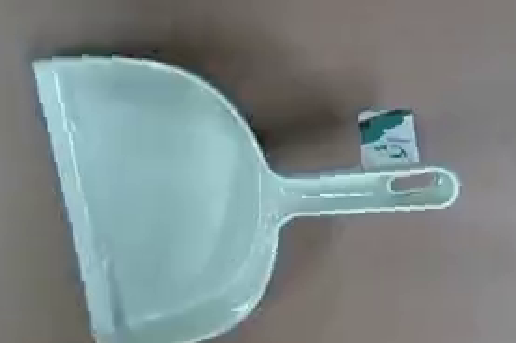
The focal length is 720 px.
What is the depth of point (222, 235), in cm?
56.7
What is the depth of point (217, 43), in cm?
54.4
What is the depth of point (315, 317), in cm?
58.9
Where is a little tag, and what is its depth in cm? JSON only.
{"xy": [384, 137], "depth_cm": 54.3}
